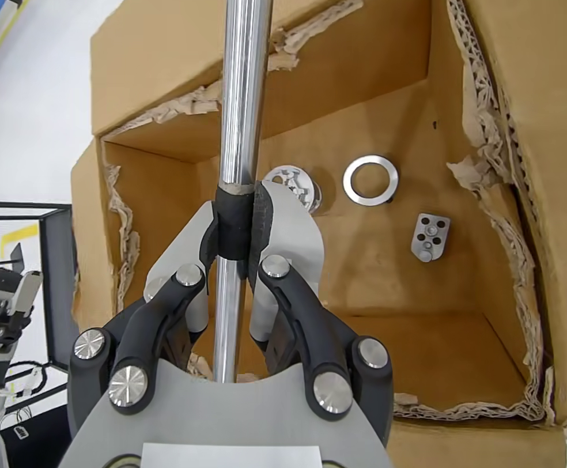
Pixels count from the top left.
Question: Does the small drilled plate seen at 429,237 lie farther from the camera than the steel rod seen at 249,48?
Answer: yes

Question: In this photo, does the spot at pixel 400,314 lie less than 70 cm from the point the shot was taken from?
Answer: yes

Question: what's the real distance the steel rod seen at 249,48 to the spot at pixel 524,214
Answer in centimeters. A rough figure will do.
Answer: 14

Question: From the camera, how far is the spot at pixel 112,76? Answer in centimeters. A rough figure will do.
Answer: 23

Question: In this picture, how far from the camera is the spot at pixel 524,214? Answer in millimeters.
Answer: 134

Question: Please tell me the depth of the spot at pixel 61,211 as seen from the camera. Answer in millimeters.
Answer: 1155

